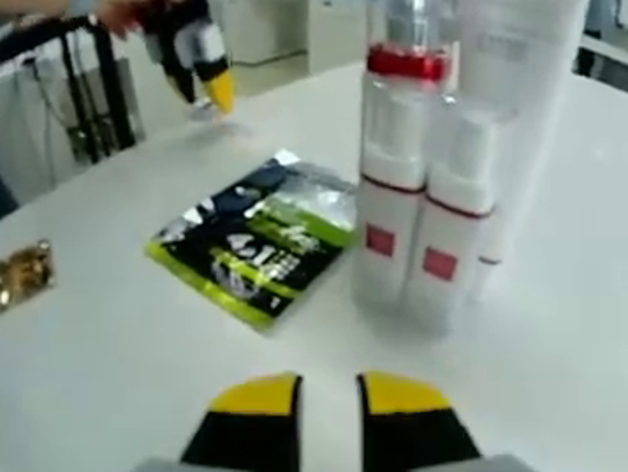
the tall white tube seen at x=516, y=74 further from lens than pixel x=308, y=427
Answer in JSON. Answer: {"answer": false}
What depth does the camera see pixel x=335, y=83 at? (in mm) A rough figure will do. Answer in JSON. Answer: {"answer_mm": 532}
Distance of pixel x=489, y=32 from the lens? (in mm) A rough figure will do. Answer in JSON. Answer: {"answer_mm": 123}
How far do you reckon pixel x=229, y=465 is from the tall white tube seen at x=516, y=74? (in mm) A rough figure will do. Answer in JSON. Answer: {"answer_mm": 165}
